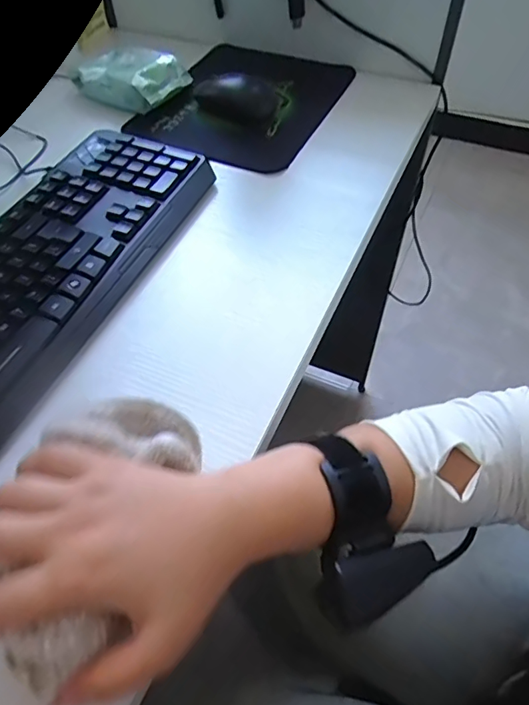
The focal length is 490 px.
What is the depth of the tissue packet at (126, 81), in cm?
59.2
